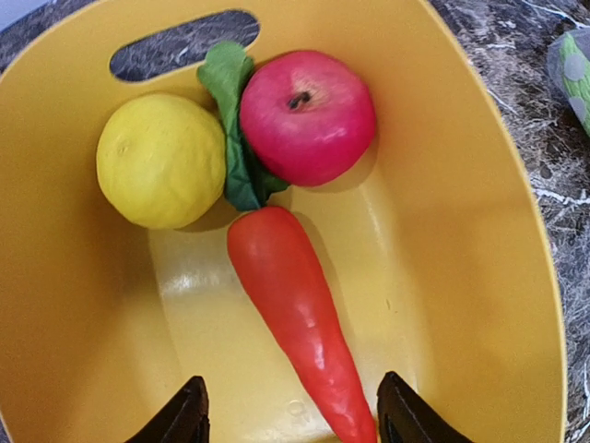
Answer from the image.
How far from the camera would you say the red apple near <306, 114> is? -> 5.5in from the camera.
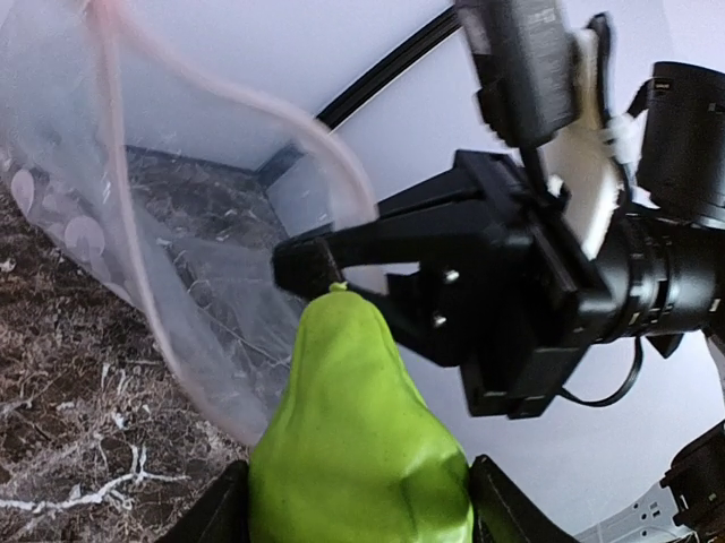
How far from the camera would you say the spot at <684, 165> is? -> 4.4in from the camera.
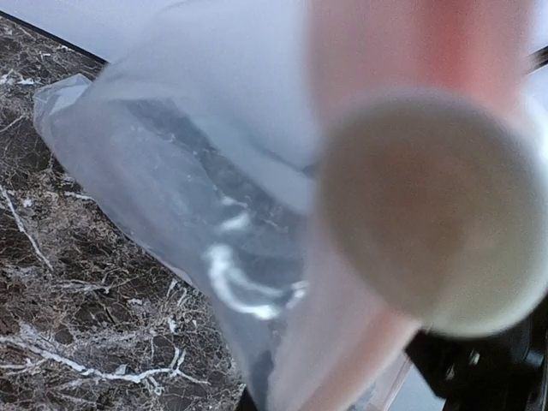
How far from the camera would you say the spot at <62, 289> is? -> 7.8in from the camera.
